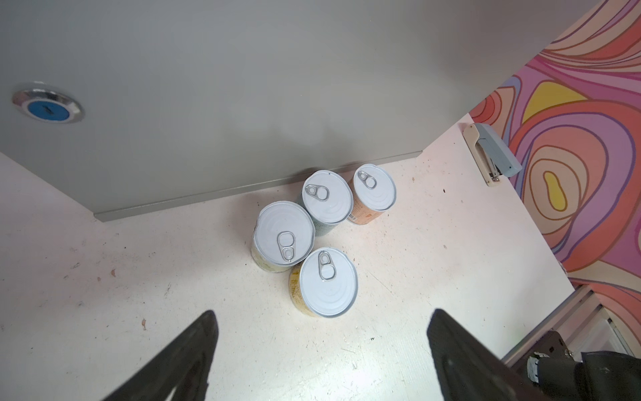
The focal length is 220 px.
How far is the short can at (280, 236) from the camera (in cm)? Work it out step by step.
Real size ~ 7.1 cm
Endpoints: (253, 232), (313, 241)
Apparent size = sqrt((313 - 253)**2 + (241 - 232)**2) = 61 px
Distance = focal length * real size / apparent size = 220 * 7.1 / 61 = 25.6 cm
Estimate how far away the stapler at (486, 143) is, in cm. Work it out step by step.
Real size ~ 13.8 cm
Endpoints: (474, 123), (504, 175)
Apparent size = sqrt((504 - 474)**2 + (175 - 123)**2) = 60 px
Distance = focal length * real size / apparent size = 220 * 13.8 / 60 = 50.6 cm
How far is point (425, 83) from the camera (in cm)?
25.8
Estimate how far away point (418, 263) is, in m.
0.390
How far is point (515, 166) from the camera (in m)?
0.494
